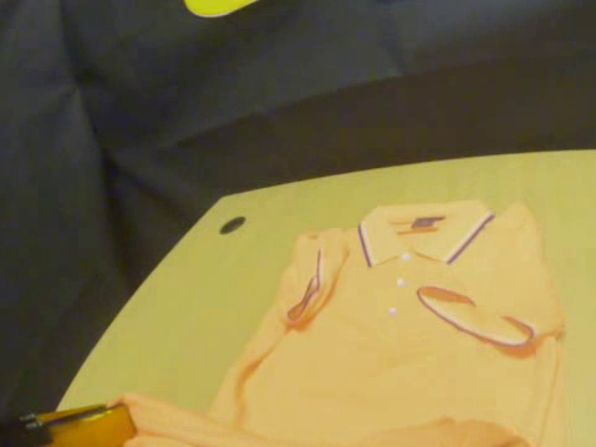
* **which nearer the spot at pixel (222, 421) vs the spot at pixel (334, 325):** The spot at pixel (222, 421)
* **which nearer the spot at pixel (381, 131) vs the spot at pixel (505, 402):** The spot at pixel (505, 402)
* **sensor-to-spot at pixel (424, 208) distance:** 49.9 cm
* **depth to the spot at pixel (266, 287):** 50.3 cm
